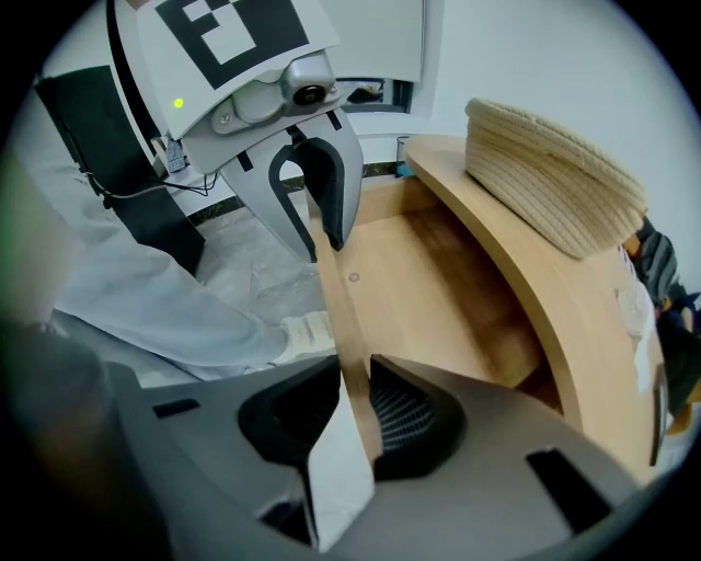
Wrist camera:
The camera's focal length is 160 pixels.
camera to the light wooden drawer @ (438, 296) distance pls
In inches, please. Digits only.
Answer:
6.9
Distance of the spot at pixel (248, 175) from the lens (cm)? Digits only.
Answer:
8.1
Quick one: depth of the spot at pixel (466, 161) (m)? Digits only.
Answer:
0.155
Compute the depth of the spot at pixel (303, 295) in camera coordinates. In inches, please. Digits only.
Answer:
23.0
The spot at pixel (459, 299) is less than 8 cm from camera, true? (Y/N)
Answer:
N
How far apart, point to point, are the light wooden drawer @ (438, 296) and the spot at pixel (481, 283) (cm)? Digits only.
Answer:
6.3
